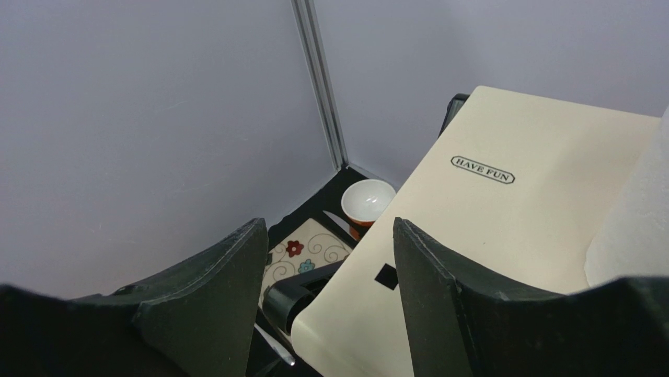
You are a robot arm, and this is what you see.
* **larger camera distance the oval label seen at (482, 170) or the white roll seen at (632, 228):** The oval label
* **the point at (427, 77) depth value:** 54.3 cm
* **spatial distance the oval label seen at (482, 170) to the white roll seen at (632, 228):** 9.8 cm
